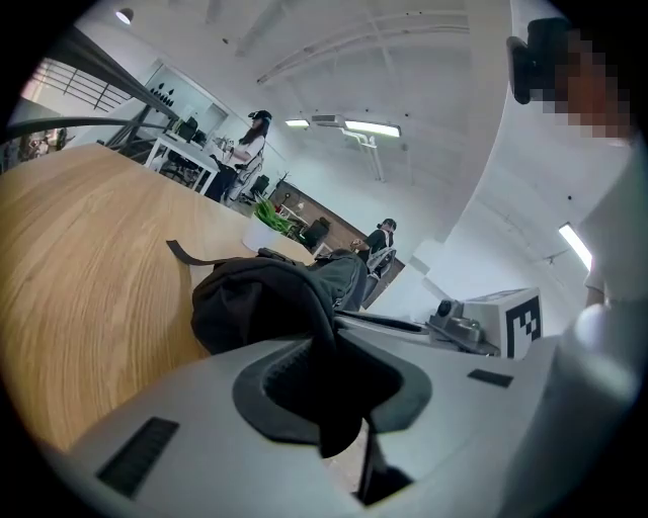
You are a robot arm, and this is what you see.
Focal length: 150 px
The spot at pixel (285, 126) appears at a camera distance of 14.4 feet.
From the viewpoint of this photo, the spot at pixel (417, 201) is 9.6 feet away.
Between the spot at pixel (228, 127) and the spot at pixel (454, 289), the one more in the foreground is the spot at pixel (454, 289).
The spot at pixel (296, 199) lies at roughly 14.9 feet from the camera.
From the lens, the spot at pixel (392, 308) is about 8.9 feet away.
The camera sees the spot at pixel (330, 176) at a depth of 13.6 feet.
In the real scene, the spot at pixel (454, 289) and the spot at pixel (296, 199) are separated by 15.1 feet, point to point.
